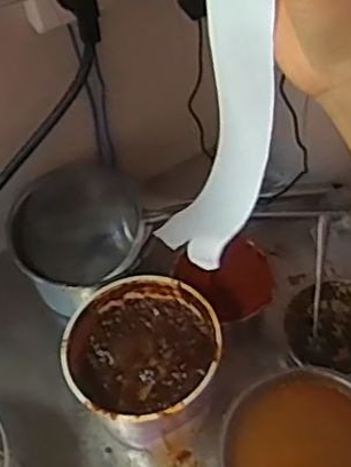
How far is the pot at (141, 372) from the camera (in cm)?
74.3
